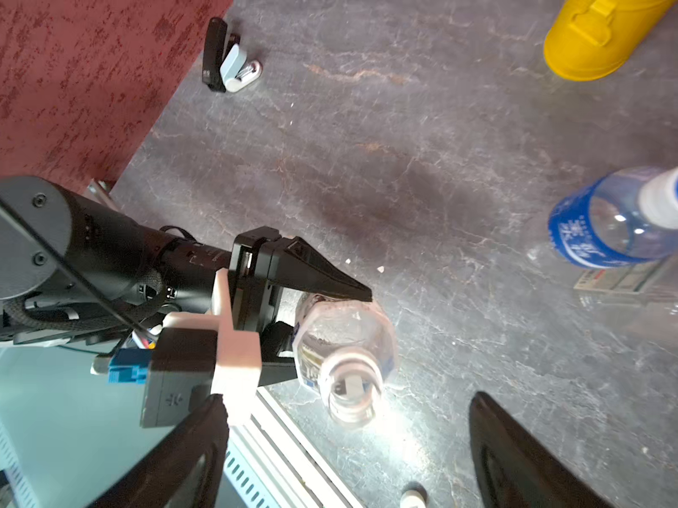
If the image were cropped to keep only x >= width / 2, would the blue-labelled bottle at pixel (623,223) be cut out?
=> no
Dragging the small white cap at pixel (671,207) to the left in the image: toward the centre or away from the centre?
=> toward the centre
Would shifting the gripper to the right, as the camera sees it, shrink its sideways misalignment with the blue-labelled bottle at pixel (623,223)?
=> yes
